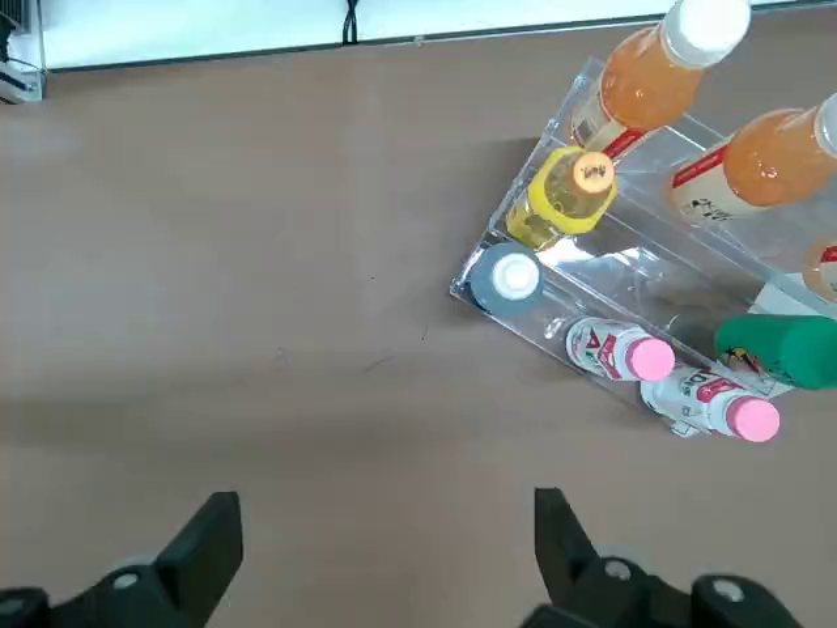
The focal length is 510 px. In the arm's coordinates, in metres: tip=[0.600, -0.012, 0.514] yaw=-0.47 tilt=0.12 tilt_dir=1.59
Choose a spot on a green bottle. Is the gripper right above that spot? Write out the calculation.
Green bottle: at (794, 347)
Going straight down, the gripper lands at: (437, 354)
Error right in the picture ≈ 0.313 m
Error up in the picture ≈ 0.022 m
Picture right, in the arm's axes = (cos(yaw), sin(yaw)) = (cos(-0.47), sin(-0.47)) = (0.892, -0.453)
Picture up, in the arm's axes = (-sin(yaw), cos(yaw)) = (0.453, 0.892)
Move = error right * picture right + error up * picture up = 0.313 * (0.892, -0.453) + 0.022 * (0.453, 0.892) = (0.289, -0.122) m
Goal = tip + move = (0.600, -0.012) + (0.289, -0.122) = (0.889, -0.134) m
Distance to move = sqrt(0.289^2 + (-0.122)^2) = 0.314 m
Lined up (within 0.02 m)? 0.314 >= 0.02, so no
